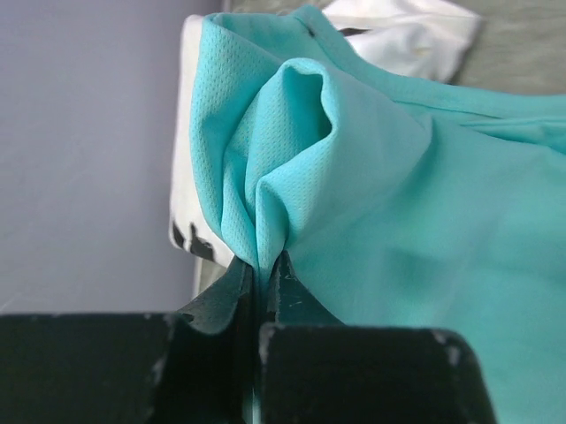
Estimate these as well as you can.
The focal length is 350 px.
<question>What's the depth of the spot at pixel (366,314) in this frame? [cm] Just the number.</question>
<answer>17.3</answer>
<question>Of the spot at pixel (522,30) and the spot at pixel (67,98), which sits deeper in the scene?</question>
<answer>spot at pixel (67,98)</answer>
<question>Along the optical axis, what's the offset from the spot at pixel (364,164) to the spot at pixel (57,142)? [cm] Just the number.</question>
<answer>17.1</answer>
